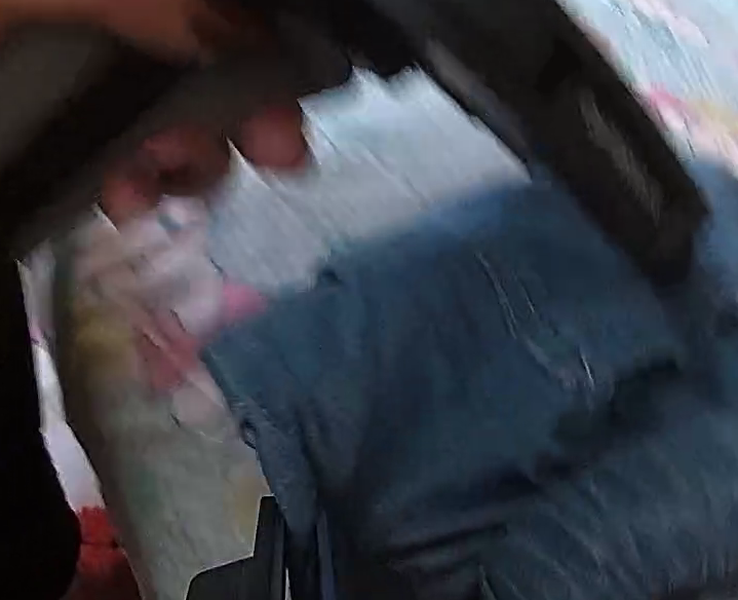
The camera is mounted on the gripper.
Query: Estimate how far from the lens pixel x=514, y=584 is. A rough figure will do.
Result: Around 5in.
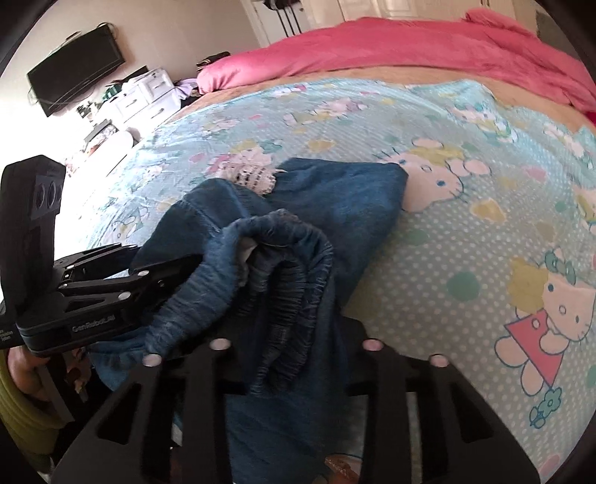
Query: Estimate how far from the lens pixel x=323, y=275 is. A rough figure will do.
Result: Around 4in.
